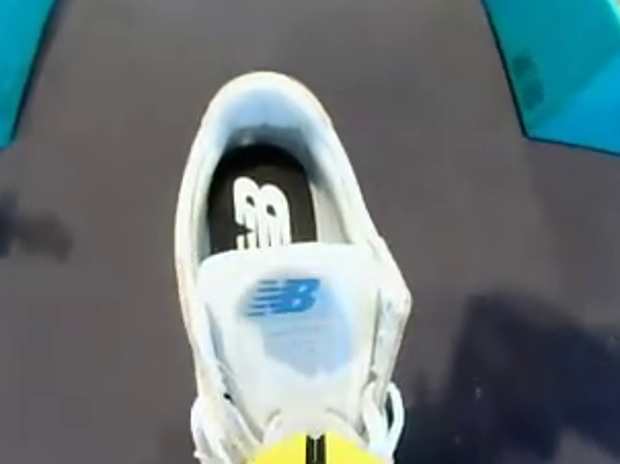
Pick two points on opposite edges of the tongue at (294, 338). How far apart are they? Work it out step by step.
Physical size ~ 5.6 cm
Edge pixels: (213, 341), (371, 337)
Apparent size = sqrt((371 - 213)**2 + (341 - 337)**2) = 158 px
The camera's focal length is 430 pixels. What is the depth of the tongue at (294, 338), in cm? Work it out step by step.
Depth = focal length * physical size / apparent size = 430 * 5.6 / 158 = 15.2 cm
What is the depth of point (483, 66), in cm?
32.4
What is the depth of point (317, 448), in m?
0.107
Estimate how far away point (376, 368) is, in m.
0.153
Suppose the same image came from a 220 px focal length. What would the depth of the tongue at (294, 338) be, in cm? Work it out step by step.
Depth = focal length * physical size / apparent size = 220 * 5.6 / 158 = 7.8 cm
